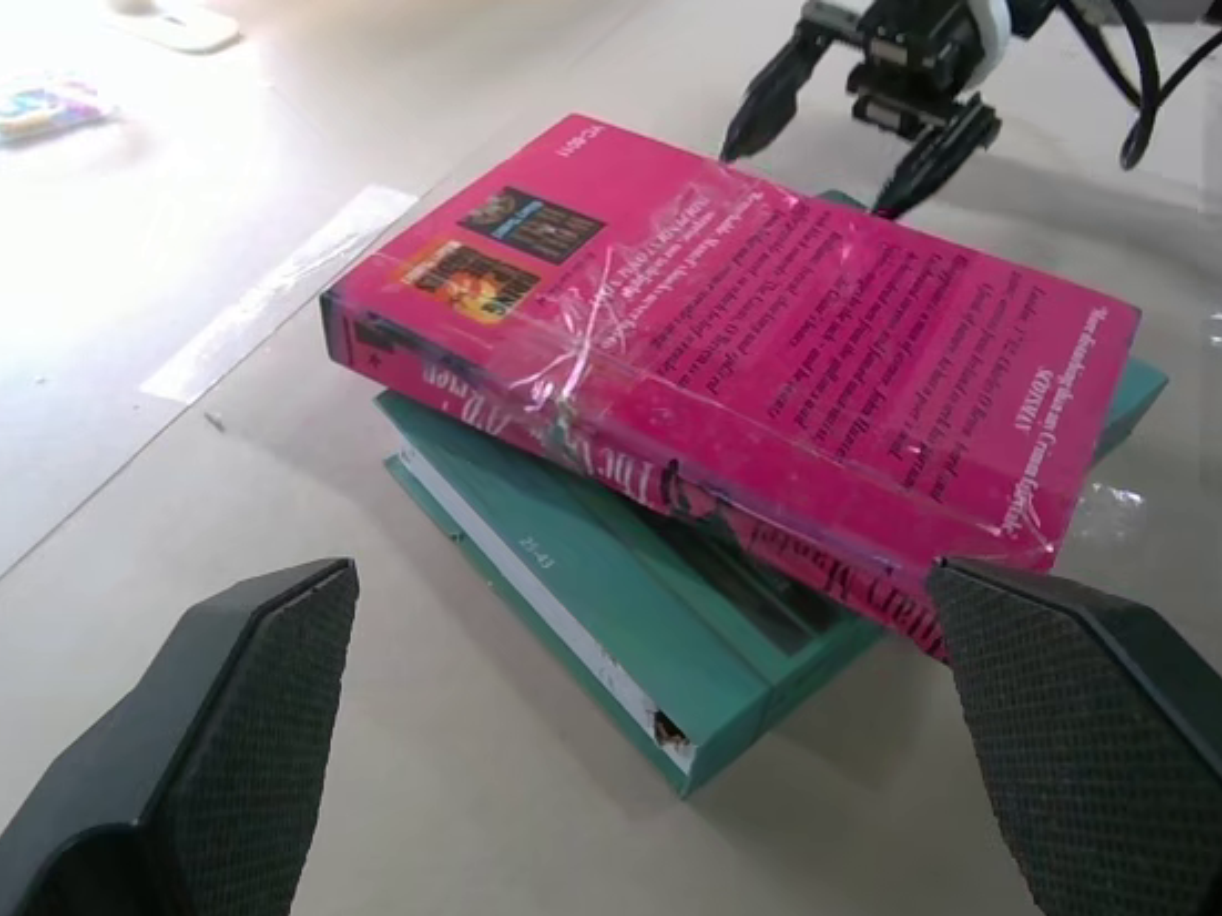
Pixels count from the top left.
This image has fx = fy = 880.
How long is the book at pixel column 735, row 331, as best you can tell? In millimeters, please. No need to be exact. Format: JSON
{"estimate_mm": 230}
